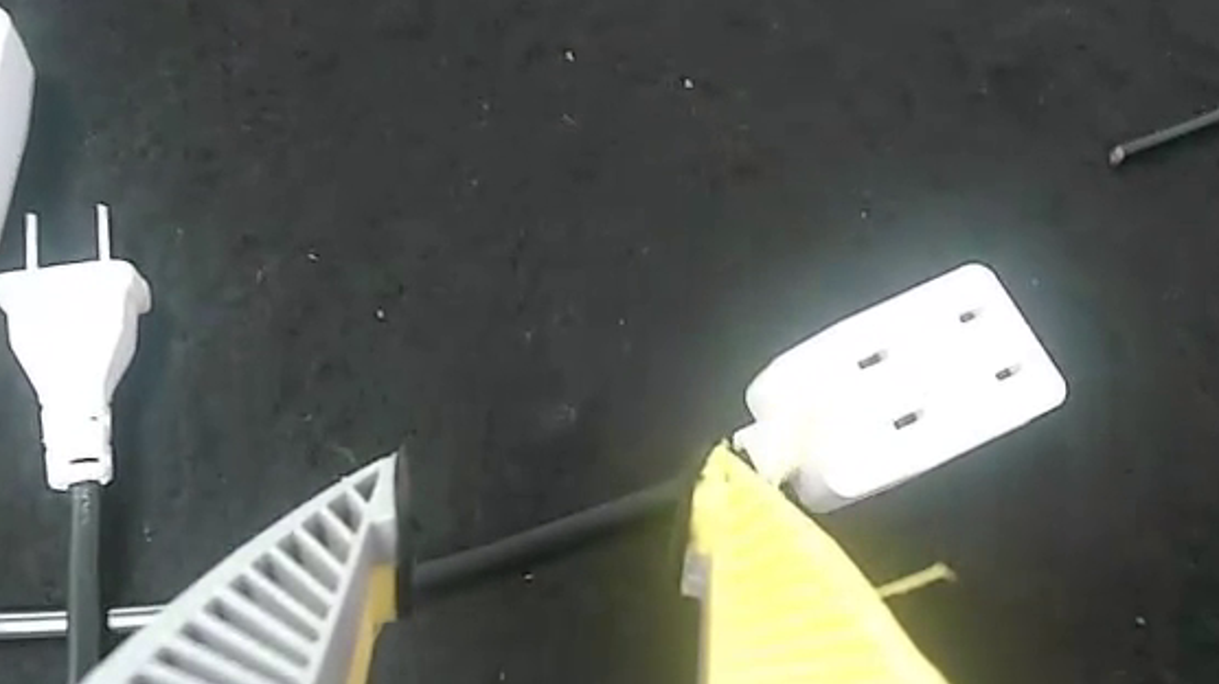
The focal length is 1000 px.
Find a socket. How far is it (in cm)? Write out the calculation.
Pixel: (913, 384)
Opposite edges: (853, 314), (928, 470)
Apparent span = sqrt((928 - 853)^2 + (470 - 314)^2) = 173 px
Actual span: about 3.0 cm
Distance from the camera = focal length * actual span / apparent span = 1000 * 3.0 / 173 = 17.3 cm
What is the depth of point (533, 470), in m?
0.186
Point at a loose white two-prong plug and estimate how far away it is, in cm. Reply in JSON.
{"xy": [69, 327], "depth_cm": 17.6}
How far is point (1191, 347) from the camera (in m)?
0.209
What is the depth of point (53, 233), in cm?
20.0
